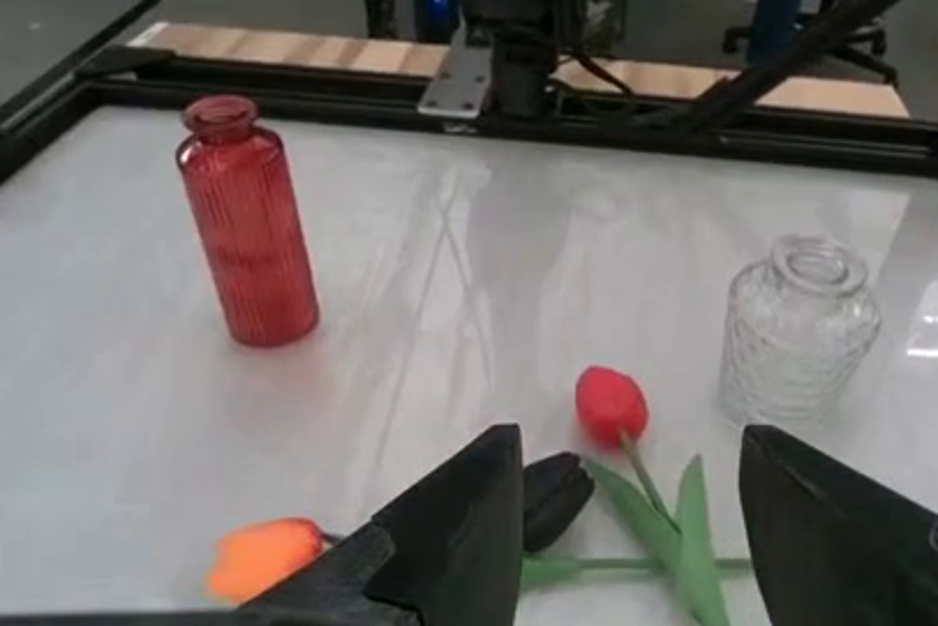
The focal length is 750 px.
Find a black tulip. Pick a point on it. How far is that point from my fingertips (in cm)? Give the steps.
Where the fingertips would meet: pixel (633, 464), depth ≈ 11.0 cm
Black tulip: pixel (553, 479), depth ≈ 32.9 cm
Forward = object depth - fingertip depth = 32.9 - 11.0 = 21.9 cm
Right of the fingertips ≈ -1.5 cm
Down from the fingertips ≈ 4.5 cm
Straight-line distance = √(forward² + right² + down²) = √(21.9² + (-1.5)² + 4.5²) = 22.4 cm
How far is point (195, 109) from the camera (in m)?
0.356
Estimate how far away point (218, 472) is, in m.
0.358
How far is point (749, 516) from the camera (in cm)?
10.1
